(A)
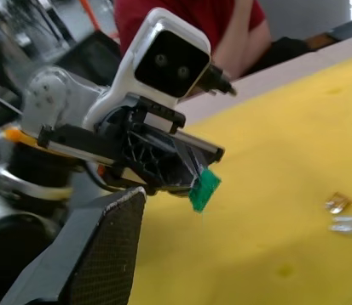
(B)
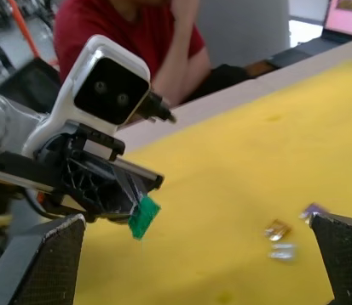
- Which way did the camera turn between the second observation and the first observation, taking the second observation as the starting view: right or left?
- Left.
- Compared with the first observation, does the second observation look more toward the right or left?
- Right.
